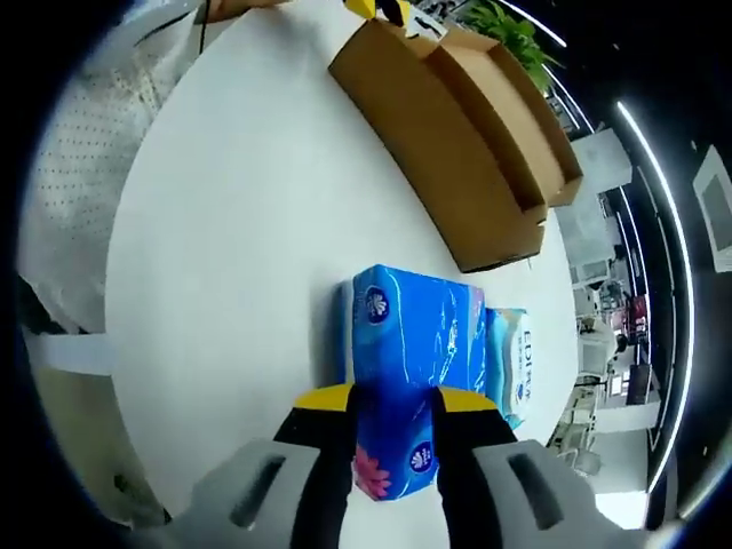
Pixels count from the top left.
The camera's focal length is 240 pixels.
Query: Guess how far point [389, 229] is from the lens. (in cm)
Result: Close to 20.4 cm.
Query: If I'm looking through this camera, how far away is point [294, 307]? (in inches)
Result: About 5.6 in.
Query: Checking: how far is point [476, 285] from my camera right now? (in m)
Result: The depth is 0.272 m.
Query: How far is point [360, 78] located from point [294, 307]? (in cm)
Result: I'd say 23.3 cm.
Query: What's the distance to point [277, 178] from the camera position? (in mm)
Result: Point [277, 178] sits about 148 mm away.
